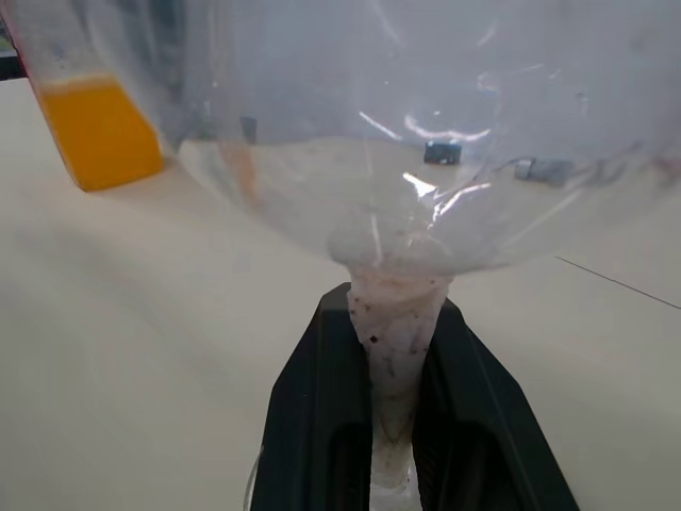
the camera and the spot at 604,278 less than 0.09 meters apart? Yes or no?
No.
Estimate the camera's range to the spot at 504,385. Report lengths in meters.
About 0.063 meters.
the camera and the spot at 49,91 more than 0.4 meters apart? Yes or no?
No.
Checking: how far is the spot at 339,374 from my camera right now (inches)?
About 2.4 inches.
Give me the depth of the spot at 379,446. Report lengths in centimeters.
About 7.2 centimeters.
